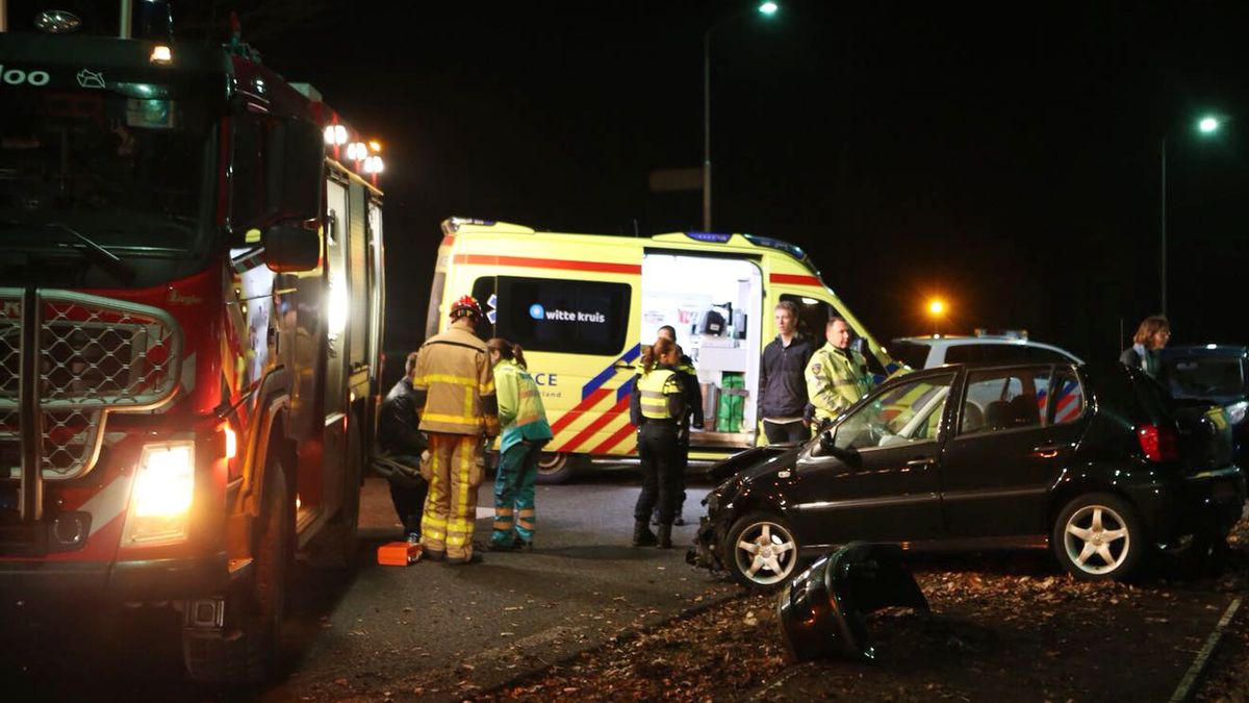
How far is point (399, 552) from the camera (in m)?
9.555
